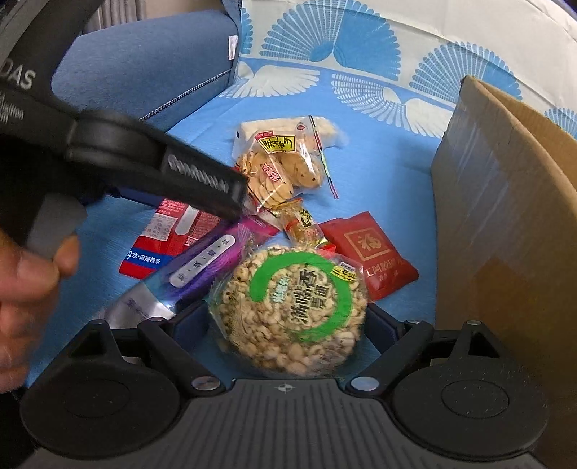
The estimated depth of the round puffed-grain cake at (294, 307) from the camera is 0.11 metres.
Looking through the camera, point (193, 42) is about 0.31 metres away.
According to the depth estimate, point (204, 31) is 0.33 metres from the camera.
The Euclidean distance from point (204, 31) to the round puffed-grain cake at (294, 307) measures 0.46 metres.
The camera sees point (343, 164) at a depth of 0.28 metres.
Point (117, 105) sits 0.23 metres from the camera.
